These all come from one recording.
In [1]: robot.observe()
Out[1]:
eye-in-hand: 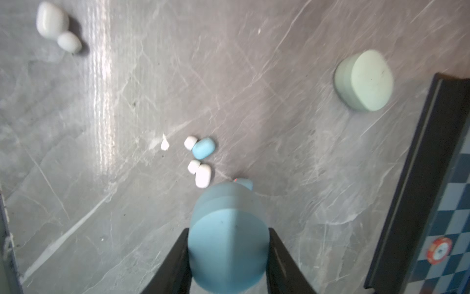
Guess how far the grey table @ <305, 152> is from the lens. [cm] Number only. 19
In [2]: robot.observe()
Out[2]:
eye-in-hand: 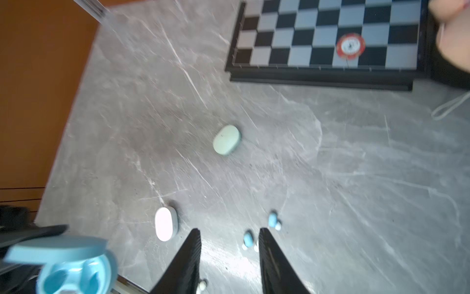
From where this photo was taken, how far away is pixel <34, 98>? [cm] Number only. 50
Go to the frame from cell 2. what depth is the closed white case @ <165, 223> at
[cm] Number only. 33
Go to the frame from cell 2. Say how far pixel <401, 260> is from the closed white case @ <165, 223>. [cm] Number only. 38
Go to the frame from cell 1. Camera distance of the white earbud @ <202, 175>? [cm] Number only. 15
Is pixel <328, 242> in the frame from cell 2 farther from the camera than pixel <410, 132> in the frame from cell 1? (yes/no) yes
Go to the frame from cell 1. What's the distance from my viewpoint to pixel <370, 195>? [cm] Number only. 23
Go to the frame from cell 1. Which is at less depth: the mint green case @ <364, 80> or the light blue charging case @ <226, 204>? light blue charging case
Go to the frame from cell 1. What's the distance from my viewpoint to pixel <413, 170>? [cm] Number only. 22
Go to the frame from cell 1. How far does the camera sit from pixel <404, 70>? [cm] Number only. 20
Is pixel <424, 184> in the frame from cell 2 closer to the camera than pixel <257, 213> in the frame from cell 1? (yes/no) no
